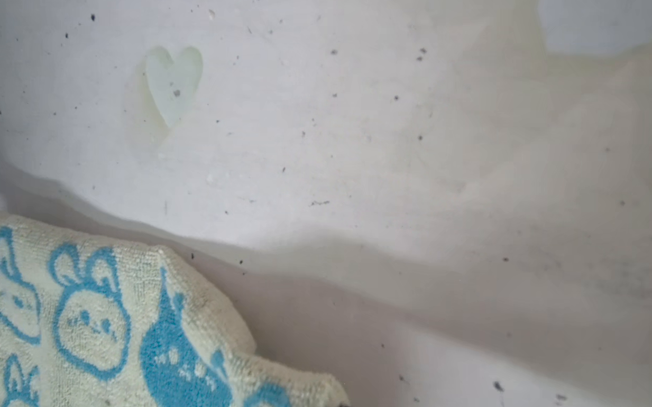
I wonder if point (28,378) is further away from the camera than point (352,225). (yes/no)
Yes.
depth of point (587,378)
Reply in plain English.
Point (587,378) is at a depth of 9.7 cm.
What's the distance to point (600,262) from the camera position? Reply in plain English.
Point (600,262) sits 9.6 cm from the camera.
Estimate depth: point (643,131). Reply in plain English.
In camera coordinates, point (643,131) has a depth of 9.3 cm.
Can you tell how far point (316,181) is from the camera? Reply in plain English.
From the viewpoint of this photo, point (316,181) is 13.3 cm away.
